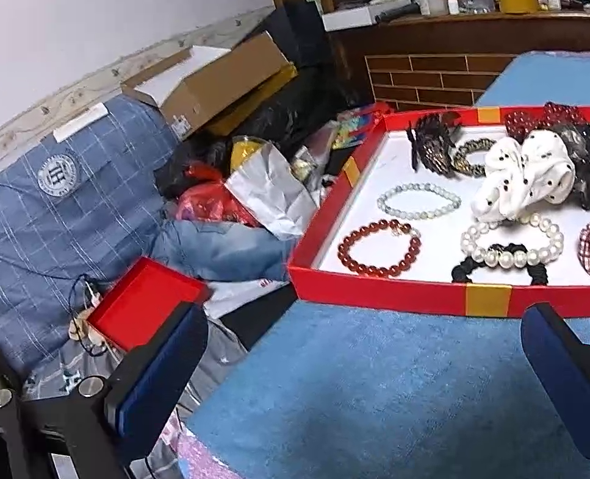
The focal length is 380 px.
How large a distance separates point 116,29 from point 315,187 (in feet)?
3.218

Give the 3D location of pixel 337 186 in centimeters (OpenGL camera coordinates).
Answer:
(3.6, 4.6, -31.8)

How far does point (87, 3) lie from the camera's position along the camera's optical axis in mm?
1017

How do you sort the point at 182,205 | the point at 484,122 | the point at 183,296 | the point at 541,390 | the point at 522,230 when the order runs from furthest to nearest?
the point at 182,205
the point at 183,296
the point at 484,122
the point at 522,230
the point at 541,390

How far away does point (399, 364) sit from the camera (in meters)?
0.201

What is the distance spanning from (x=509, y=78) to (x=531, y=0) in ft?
1.243

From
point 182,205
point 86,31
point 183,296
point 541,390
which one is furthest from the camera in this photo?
point 86,31

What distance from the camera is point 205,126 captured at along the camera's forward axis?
38.84 inches

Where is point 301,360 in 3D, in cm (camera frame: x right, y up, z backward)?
(0.2, -7.6, -22.6)

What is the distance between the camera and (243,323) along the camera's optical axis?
0.769 m

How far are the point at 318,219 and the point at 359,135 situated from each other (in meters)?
0.841

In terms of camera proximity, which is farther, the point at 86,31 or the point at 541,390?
the point at 86,31

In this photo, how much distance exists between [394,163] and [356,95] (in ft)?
3.108

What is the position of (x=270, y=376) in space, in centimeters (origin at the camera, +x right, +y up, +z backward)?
(-1.8, -8.5, -22.4)

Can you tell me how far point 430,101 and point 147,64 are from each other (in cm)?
104.8

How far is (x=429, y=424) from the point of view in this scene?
16.5 centimetres

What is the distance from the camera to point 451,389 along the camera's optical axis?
17.6cm

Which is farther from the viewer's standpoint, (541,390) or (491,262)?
(491,262)

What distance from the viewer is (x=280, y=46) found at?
1239mm

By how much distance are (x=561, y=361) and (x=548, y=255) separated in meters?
0.167

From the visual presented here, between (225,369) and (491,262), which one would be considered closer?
(491,262)

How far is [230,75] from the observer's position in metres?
0.930

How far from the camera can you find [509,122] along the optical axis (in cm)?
32.6
